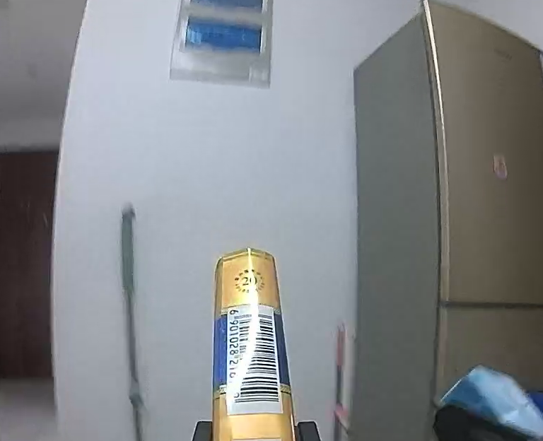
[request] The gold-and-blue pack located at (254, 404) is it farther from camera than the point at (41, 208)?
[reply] no
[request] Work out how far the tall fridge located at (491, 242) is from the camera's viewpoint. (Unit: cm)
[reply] The camera is separated from the tall fridge located at (491, 242) by 99.4 centimetres.
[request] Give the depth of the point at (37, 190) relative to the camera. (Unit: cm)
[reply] The distance between the lens and the point at (37, 190) is 355.0 centimetres.
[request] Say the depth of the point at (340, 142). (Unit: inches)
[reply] The point at (340, 142) appears at a camera distance of 58.1 inches.
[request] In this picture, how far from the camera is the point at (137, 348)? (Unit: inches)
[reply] Along the camera's viewing axis, the point at (137, 348) is 47.4 inches out.
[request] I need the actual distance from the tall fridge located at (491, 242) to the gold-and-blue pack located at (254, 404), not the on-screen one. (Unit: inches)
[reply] The distance separating the tall fridge located at (491, 242) and the gold-and-blue pack located at (254, 404) is roughly 41.4 inches.
